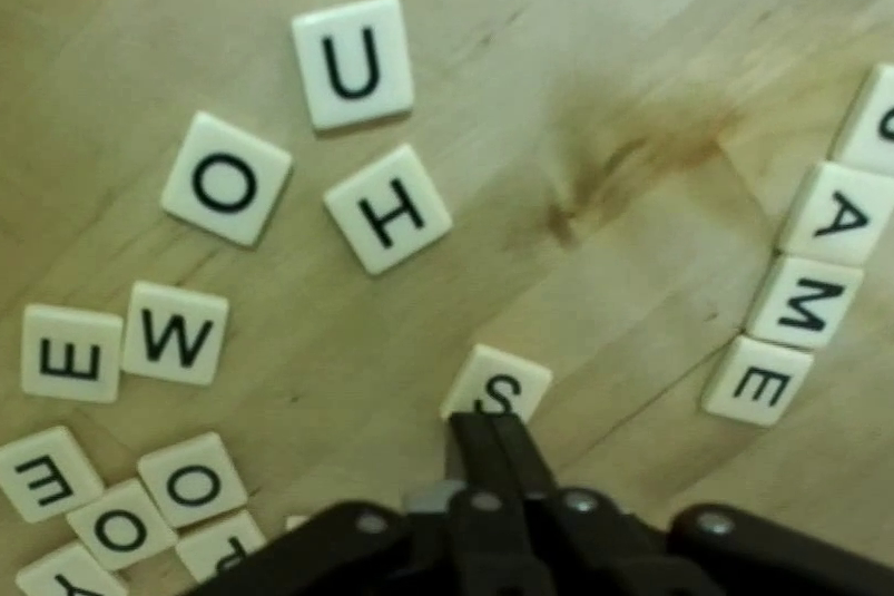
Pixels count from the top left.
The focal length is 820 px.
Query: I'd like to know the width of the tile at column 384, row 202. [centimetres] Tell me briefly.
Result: Roughly 1.9 centimeters.
